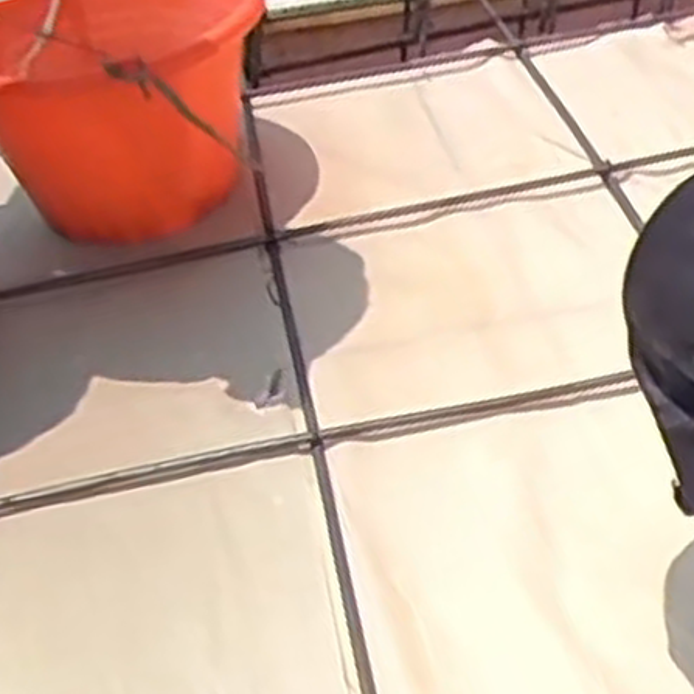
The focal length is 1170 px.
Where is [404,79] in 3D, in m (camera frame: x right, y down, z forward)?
(0.051, -0.234, 1.025)

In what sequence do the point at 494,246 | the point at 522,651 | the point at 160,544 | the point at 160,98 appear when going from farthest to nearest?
the point at 494,246
the point at 160,98
the point at 160,544
the point at 522,651

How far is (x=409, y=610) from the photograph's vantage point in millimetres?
617

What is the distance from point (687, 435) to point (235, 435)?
320 mm

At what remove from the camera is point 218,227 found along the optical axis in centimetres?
85.7

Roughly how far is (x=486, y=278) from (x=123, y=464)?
0.944 feet

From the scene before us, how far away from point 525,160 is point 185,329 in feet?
1.003

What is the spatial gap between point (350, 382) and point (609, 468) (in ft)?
0.567

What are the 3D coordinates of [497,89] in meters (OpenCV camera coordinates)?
(0.131, -0.224, 1.011)

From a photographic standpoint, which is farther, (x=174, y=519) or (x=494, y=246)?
(x=494, y=246)

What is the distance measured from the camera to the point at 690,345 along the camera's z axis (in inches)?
16.64

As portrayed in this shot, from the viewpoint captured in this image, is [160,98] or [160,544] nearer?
[160,544]

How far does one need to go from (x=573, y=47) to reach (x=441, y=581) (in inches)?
23.97

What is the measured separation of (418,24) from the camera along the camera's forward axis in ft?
3.661

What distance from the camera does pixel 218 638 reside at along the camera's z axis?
60.7cm

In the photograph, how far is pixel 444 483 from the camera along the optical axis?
2.252 ft

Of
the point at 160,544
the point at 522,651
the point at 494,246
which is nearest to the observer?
the point at 522,651

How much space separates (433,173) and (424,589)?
1.252 ft

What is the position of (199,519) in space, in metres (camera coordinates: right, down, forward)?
(-0.084, 0.098, 0.670)

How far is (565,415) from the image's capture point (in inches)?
27.81

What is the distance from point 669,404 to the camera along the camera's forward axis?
446mm

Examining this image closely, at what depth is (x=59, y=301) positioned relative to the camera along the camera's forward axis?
2.670ft
